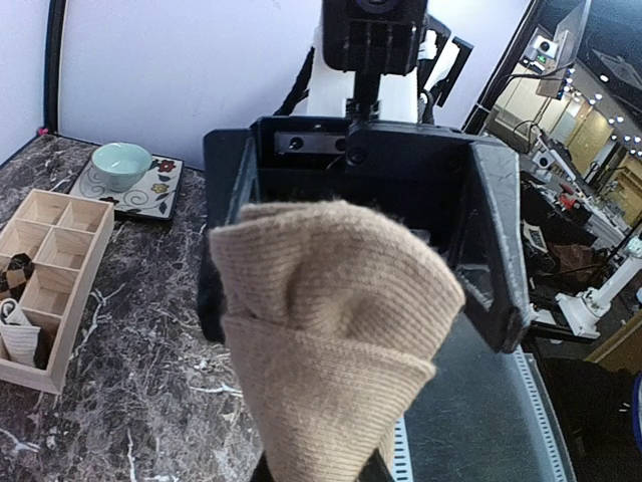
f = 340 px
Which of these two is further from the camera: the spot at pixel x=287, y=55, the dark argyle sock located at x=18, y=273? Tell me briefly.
The spot at pixel x=287, y=55 sits farther back.

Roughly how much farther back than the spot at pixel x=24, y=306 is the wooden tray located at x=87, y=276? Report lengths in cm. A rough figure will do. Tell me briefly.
I'd say 8 centimeters.

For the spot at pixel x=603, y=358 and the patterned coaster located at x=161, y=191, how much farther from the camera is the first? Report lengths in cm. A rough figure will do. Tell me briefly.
About 29 centimeters further away.

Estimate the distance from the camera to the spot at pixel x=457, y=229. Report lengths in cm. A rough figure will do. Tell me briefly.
It's 14 centimeters away.

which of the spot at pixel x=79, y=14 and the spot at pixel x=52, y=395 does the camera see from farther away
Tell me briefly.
The spot at pixel x=79, y=14 is further.

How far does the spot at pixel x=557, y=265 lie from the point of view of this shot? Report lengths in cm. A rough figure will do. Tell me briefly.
Close to 206 centimeters.

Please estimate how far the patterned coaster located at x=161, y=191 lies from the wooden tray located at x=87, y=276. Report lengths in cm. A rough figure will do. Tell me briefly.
About 26 centimeters, straight-line.

